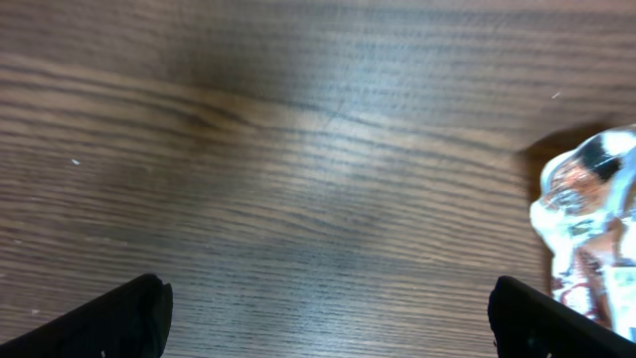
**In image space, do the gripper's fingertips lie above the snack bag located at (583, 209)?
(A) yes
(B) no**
B

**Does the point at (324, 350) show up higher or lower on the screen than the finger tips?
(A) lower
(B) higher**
A

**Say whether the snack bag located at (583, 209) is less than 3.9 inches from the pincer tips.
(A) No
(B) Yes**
A

